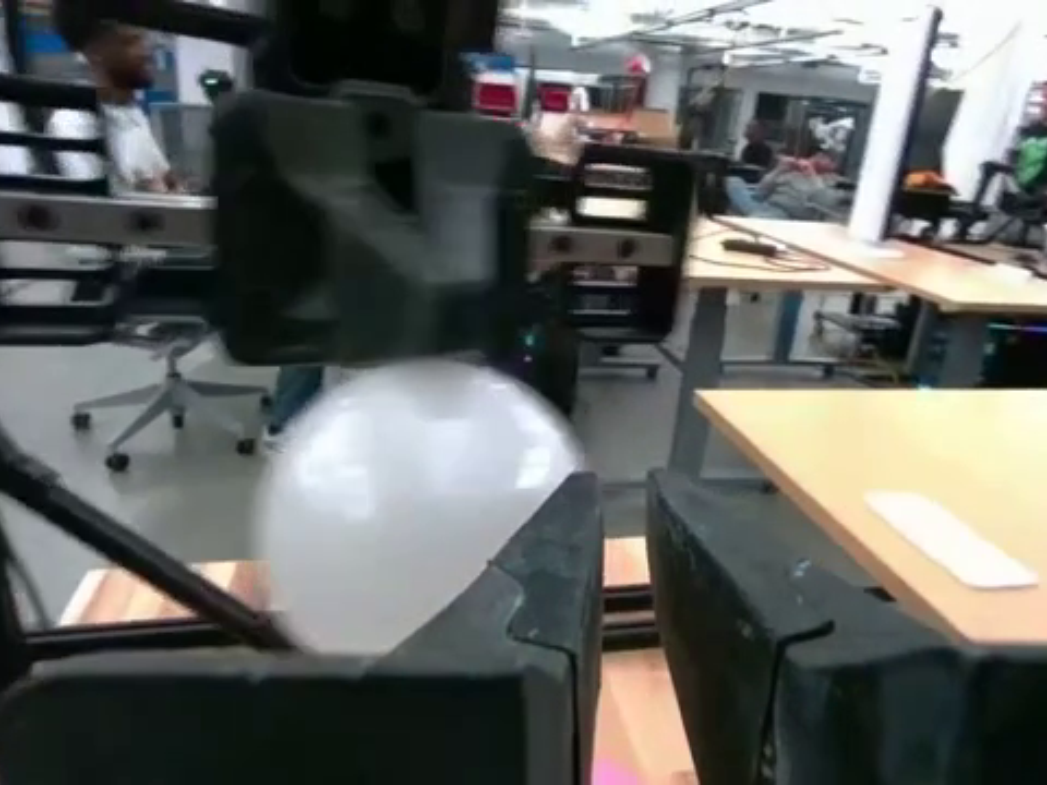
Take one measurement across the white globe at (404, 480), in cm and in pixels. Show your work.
Real size ≈ 5.3 cm
Edge pixels: (275, 610), (508, 377)
Size in the image = √((508 − 275)² + (610 − 377)²) = 330 px
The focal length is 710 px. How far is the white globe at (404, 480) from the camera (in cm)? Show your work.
Distance = focal length × real size ÷ size in the image = 710 × 5.3 ÷ 330 = 11.4 cm
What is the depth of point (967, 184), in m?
3.441
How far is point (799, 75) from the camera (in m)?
4.206
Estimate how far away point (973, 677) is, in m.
0.037
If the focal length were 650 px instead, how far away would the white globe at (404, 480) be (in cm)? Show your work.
Distance = focal length × real size ÷ size in the image = 650 × 5.3 ÷ 330 = 10.4 cm
